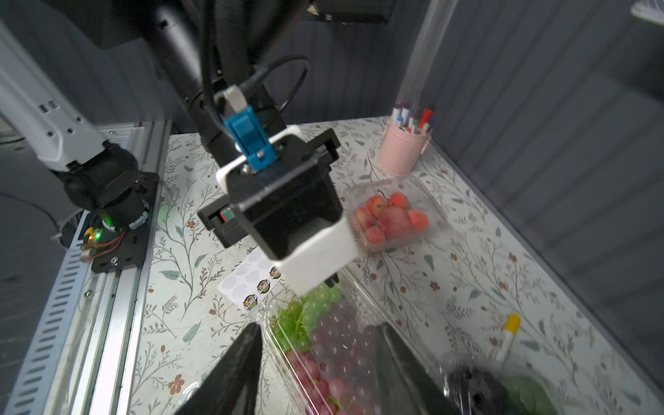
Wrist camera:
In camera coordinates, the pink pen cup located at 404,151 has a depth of 53.3 centimetres.
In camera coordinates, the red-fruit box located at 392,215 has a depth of 43.2 centimetres.
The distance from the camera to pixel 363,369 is 27.9 centimetres.
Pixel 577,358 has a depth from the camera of 36.9 centimetres.
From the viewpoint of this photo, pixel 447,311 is 39.2 centimetres away.
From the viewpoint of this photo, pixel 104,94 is 56.2 centimetres away.
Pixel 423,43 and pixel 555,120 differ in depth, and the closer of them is pixel 555,120.
